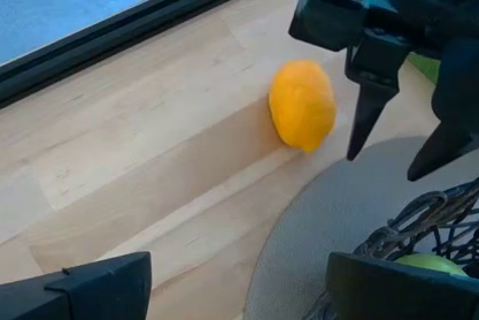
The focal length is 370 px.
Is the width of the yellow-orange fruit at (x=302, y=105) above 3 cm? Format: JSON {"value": true}
